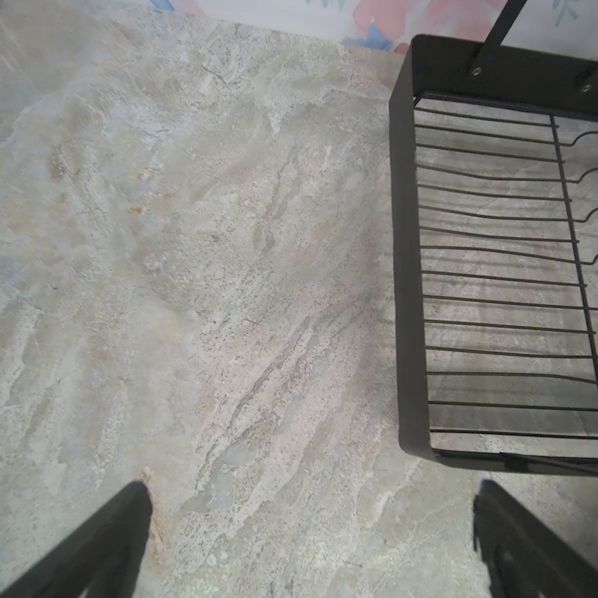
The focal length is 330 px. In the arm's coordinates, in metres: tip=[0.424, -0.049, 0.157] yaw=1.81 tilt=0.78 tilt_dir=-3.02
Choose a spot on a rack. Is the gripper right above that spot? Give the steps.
Rack: at (597, 308)
Going straight down, the gripper lands at: (291, 449)
Error right in the picture ≈ 0.254 m
Error up in the picture ≈ 0.100 m
Picture right, in the arm's axes = (cos(yaw), sin(yaw)) = (cos(1.81), sin(1.81)) = (-0.237, 0.972)
Picture up, in the arm's axes = (-sin(yaw), cos(yaw)) = (-0.972, -0.237)
Move = error right × picture right + error up × picture up = 0.254 × (-0.237, 0.972) + 0.100 × (-0.972, -0.237) = (-0.157, 0.223) m
New position = tip + move = (0.424, -0.049) + (-0.157, 0.223) = (0.267, 0.174) m
Length of the move = √((-0.157)² + 0.223²) = 0.273 m
Lined up (within 0.02 m)? 0.273 ≥ 0.02, so no
